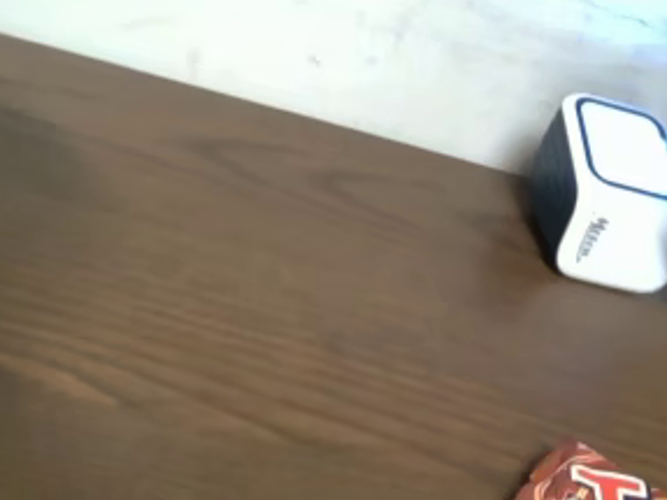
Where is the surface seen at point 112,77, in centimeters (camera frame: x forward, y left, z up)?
(54.4, 16.0, 12.3)

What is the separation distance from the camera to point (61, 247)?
37.1 centimetres

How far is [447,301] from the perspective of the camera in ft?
1.45

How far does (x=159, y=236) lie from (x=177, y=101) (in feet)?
0.56

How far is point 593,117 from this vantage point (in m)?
0.54

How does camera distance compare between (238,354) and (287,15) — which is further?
(287,15)

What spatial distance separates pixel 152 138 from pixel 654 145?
338 millimetres

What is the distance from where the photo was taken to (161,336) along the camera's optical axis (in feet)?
1.12

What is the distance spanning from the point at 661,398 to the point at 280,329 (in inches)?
8.81

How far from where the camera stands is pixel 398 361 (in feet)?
1.26

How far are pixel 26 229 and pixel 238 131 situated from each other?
0.20 m

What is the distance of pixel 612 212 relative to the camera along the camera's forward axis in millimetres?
486

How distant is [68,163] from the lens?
0.43 metres

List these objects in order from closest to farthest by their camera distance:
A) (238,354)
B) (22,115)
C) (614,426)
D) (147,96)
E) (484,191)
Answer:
(238,354) < (614,426) < (22,115) < (147,96) < (484,191)

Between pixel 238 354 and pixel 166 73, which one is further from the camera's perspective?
pixel 166 73

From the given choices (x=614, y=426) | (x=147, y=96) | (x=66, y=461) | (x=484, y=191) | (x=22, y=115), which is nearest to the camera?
(x=66, y=461)

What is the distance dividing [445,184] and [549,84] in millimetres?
111

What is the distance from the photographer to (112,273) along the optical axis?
36.6cm

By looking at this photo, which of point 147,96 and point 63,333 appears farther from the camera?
point 147,96

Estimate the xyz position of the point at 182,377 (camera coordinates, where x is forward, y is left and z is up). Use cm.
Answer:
(32.5, 6.7, -5.6)

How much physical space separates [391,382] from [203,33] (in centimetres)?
31.8

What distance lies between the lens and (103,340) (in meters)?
0.33

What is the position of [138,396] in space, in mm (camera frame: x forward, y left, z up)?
(307, 82, -61)
